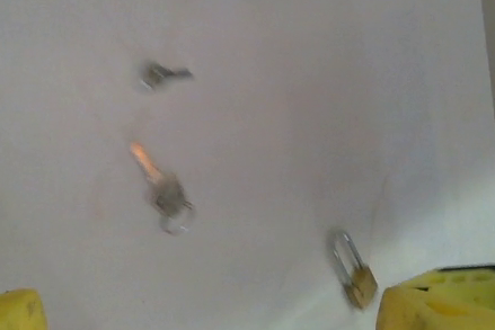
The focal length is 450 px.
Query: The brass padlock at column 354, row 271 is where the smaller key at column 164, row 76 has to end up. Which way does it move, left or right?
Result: Right
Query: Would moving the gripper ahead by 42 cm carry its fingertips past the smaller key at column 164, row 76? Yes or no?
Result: Yes
